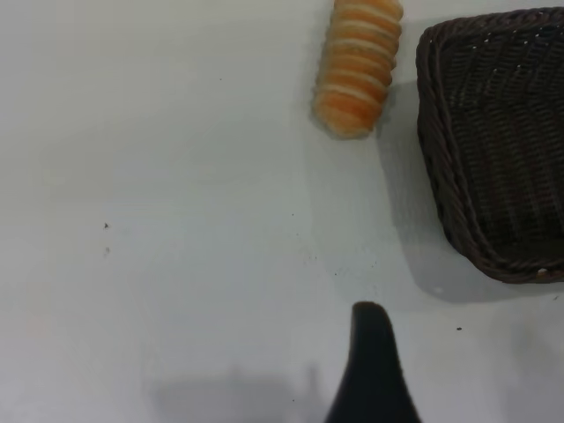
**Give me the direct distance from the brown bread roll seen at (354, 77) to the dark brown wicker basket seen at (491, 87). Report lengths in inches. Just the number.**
4.7

